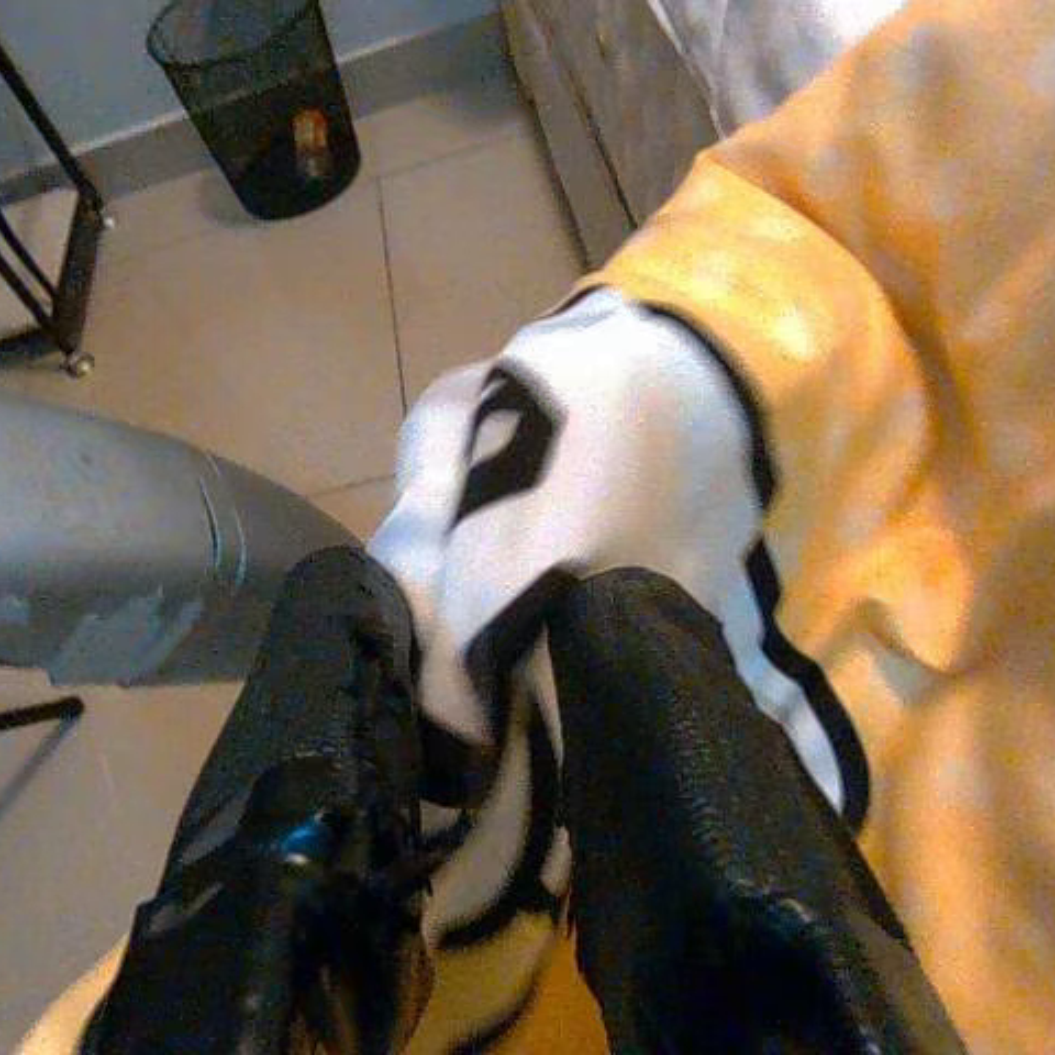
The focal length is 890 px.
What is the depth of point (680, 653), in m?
0.074
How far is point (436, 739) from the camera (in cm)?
9.0
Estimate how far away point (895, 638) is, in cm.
16.8
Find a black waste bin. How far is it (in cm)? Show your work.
Pixel: (251, 71)
Endpoints: (194, 120), (340, 77)
Apparent size = sqrt((340 - 194)^2 + (120 - 77)^2) = 152 px
Actual size: about 20.2 cm
Distance = focal length * actual size / apparent size = 890 * 20.2 / 152 = 118.3 cm
